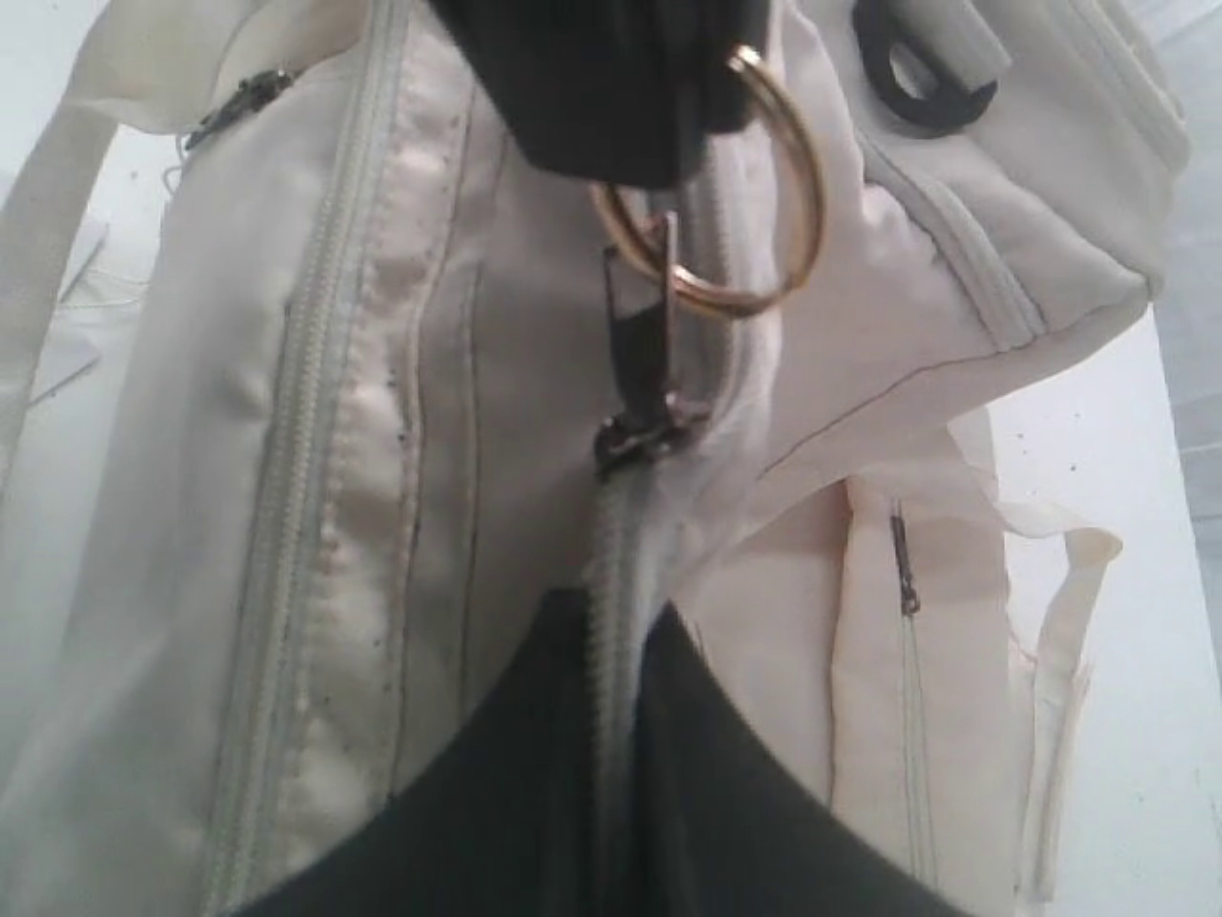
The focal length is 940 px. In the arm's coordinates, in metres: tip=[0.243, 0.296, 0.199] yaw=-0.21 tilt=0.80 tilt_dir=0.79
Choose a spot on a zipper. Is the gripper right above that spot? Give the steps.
Zipper: pixel (913, 793)
Spot straight below the gripper: (271, 683)
Gap right in the image ≈ 0.241 m
Gap up in the image ≈ -0.036 m
Image right, in the arm's axes = (cos(yaw), sin(yaw)) = (cos(-0.21), sin(-0.21)) = (0.978, -0.208)
Image up, in the arm's axes = (-sin(yaw), cos(yaw)) = (0.208, 0.978)
Move = gap right × image right + gap up × image up = 0.241 × (0.978, -0.208) + (-0.036) × (0.208, 0.978) = (0.228, -0.085) m
New position = tip + move = (0.243, 0.296) + (0.228, -0.085) = (0.471, 0.211) m
Distance to move = √(0.228² + (-0.085)²) = 0.243 m
Lined up (within 0.02 m)? 0.243 ≥ 0.02, so no
